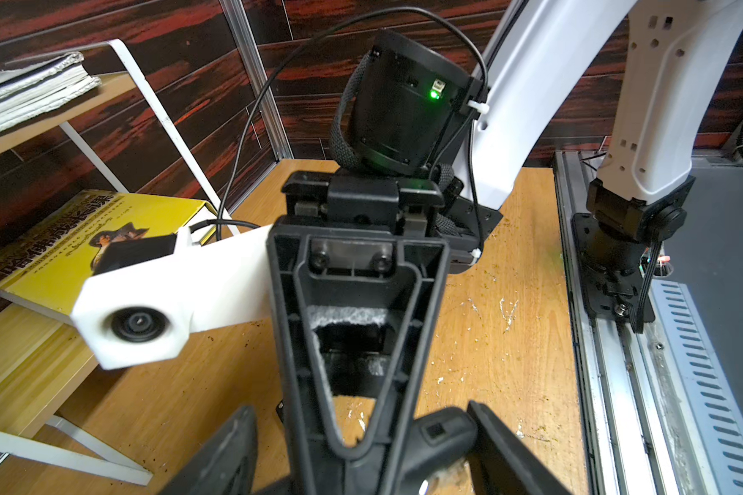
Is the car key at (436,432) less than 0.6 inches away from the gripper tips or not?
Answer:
No.
